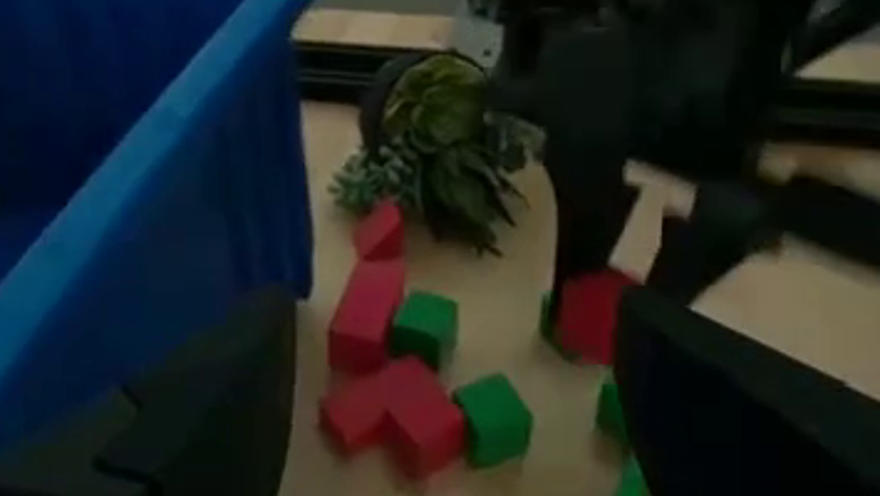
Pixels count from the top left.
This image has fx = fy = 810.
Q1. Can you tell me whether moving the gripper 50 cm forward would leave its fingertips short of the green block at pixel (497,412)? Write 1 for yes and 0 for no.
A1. 0

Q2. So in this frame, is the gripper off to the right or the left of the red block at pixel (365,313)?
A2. right

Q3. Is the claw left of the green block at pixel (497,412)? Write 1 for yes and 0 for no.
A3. 1

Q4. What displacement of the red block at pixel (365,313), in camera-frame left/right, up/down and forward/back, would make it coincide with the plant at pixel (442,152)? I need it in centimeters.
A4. 4.8 cm right, 9.3 cm up, 8.2 cm forward

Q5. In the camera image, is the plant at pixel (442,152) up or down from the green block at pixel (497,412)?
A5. up

